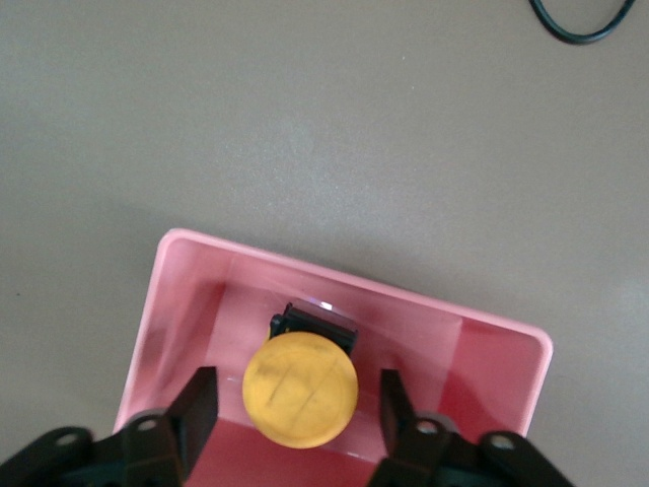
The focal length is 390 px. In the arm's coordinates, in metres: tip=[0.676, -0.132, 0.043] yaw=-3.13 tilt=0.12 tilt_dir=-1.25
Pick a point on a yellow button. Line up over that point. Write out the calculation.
Yellow button: pixel (300, 383)
Where the gripper would land: (301, 387)
Offset right in the picture ≈ 0.004 m
Offset up in the picture ≈ 0.015 m
Picture right, in the arm's axes = (cos(yaw), sin(yaw)) = (cos(-3.13), sin(-3.13)) = (-1.000, -0.012)
Picture up, in the arm's axes = (-sin(yaw), cos(yaw)) = (0.012, -1.000)
Move = offset right × picture right + offset up × picture up = 0.004 × (-1.000, -0.012) + 0.015 × (0.012, -1.000) = (-0.004, -0.015) m
Target = tip + move = (0.676, -0.132) + (-0.004, -0.015) = (0.672, -0.147) m
Length of the move = √((-0.004)² + (-0.015)²) = 0.016 m
Lined up to begin with (within 0.02 m)? 0.016 < 0.02, so yes
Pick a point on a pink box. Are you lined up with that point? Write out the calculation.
Pink box: pixel (472, 365)
Where the gripper would land: (301, 387)
Offset right in the picture ≈ 0.080 m
Offset up in the picture ≈ 0.001 m
Picture right, in the arm's axes = (cos(yaw), sin(yaw)) = (cos(-3.13), sin(-3.13)) = (-1.000, -0.012)
Picture up, in the arm's axes = (-sin(yaw), cos(yaw)) = (0.012, -1.000)
Move = offset right × picture right + offset up × picture up = 0.080 × (-1.000, -0.012) + 0.001 × (0.012, -1.000) = (-0.080, -0.002) m
Target = tip + move = (0.676, -0.132) + (-0.080, -0.002) = (0.596, -0.134) m
Length of the move = √((-0.080)² + (-0.002)²) = 0.080 m
Lined up (within 0.02 m)? 0.080 ≥ 0.02, so no
